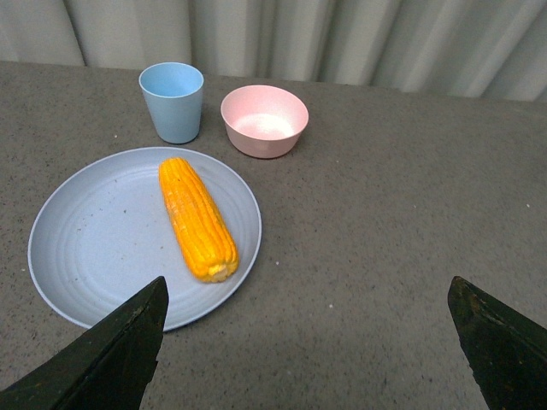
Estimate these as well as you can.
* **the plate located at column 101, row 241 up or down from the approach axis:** Down.
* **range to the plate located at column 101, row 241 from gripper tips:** 31cm.
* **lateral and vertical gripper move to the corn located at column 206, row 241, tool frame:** 7cm to the left and 11cm down.
